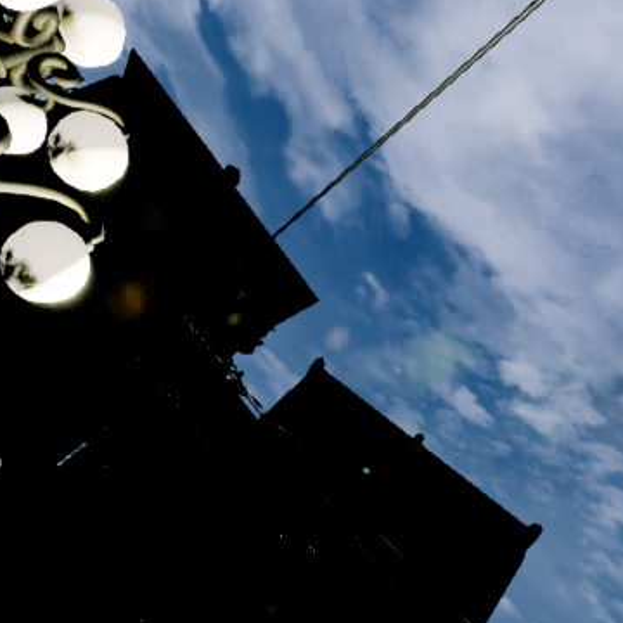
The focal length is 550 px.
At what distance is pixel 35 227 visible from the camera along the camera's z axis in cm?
156

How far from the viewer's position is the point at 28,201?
58.9ft

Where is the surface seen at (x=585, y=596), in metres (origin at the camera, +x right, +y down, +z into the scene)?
(39.13, 41.09, 81.43)

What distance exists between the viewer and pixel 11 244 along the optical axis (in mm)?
1535

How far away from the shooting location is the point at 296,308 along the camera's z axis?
22857 mm

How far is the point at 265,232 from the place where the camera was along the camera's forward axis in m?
21.7

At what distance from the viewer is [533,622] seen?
80334 millimetres

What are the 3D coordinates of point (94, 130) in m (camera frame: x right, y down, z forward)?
(-0.68, -0.56, 1.70)

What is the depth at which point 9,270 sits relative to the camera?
1.53m

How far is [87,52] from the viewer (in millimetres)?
1863

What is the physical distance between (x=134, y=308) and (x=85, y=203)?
1392 cm

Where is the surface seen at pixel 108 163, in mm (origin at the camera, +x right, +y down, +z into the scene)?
(-654, -470, 1735)

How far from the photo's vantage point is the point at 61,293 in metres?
1.60
